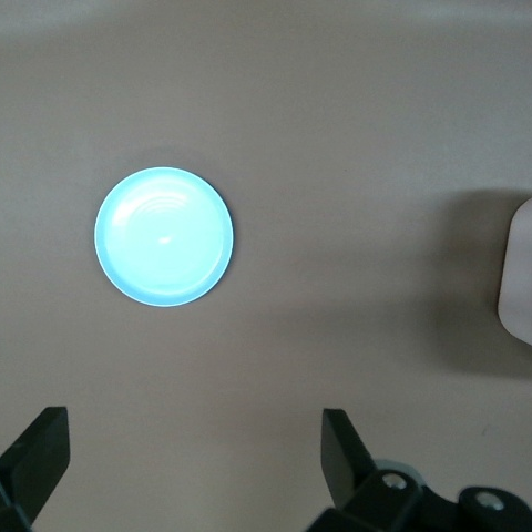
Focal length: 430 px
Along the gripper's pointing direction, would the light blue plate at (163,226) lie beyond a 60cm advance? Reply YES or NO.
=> NO.
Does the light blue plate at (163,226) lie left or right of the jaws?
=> Left.
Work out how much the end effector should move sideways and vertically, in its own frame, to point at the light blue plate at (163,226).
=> Left by 7.0cm and up by 8.5cm.
